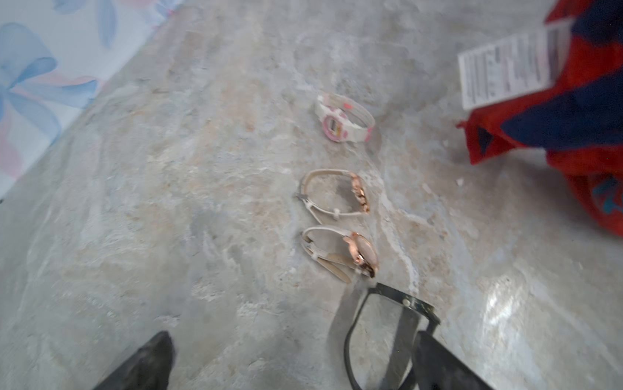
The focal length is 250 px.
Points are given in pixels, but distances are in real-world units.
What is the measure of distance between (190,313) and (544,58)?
0.976 ft

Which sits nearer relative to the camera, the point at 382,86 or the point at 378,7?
the point at 382,86

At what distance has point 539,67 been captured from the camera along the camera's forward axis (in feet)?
0.48

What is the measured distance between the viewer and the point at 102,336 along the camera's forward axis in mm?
215

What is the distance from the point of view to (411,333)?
0.19 metres

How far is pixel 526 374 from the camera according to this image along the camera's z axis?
0.570 ft

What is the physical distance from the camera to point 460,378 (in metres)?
0.07

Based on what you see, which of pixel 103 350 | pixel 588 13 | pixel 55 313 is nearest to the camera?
pixel 588 13

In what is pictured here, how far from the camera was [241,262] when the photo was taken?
0.23m

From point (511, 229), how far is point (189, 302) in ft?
0.93

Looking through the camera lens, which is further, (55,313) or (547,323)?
(55,313)

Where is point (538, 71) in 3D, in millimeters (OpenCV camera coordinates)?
(123, -63, 147)

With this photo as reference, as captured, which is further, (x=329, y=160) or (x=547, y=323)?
(x=329, y=160)

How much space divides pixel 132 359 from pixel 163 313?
0.579 feet

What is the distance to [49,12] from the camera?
32.8 centimetres

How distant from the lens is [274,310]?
0.21 metres

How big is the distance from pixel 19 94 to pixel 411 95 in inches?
20.62

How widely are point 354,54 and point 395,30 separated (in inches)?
2.49

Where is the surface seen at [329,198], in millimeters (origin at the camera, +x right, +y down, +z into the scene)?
(16, 4, 247)

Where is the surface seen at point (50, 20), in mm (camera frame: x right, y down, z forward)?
(-371, -233, 331)

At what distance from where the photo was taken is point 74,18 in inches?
13.84

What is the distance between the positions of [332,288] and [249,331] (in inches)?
3.07

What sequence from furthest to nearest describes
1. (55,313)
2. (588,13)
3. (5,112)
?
(5,112), (55,313), (588,13)
